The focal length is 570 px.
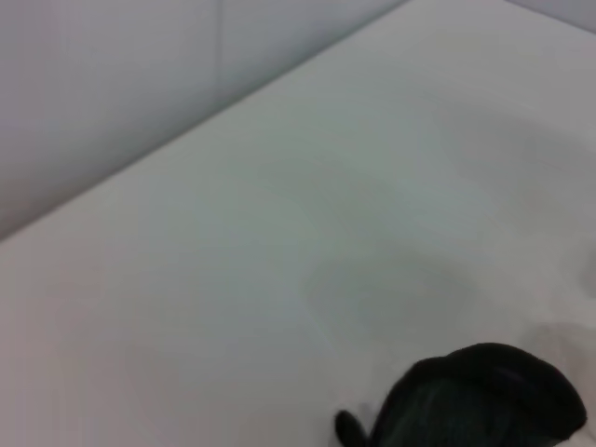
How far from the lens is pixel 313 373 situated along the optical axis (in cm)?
29.3

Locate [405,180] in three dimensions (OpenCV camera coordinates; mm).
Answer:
(82, -33, 408)

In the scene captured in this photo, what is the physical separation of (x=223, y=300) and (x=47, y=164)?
0.153 metres

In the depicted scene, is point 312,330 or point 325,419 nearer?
point 325,419

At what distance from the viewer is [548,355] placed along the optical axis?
317 mm

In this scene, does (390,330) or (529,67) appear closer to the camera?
(390,330)

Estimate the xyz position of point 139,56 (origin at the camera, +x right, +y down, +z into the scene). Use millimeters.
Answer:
(-102, -113, 382)

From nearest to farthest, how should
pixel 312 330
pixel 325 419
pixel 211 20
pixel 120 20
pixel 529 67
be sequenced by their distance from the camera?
pixel 325 419 < pixel 312 330 < pixel 120 20 < pixel 211 20 < pixel 529 67

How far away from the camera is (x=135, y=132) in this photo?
418 millimetres

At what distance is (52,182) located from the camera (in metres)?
0.379

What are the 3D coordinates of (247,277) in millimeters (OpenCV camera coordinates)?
(-26, 30, 331)

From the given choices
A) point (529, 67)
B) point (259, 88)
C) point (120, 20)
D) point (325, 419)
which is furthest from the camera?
point (529, 67)

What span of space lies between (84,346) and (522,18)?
56.5 centimetres

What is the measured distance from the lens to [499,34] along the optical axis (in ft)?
1.924

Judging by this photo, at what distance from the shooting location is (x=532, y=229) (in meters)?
0.388

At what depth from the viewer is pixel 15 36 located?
0.305m

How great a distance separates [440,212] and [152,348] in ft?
0.692

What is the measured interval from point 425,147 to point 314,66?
13.3cm

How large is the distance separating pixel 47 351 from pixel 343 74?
33.4 cm

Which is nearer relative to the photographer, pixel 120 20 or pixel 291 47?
pixel 120 20

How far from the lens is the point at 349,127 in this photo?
44.6cm

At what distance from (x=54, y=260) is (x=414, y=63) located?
14.25 inches

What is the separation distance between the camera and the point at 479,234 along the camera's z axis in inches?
14.91
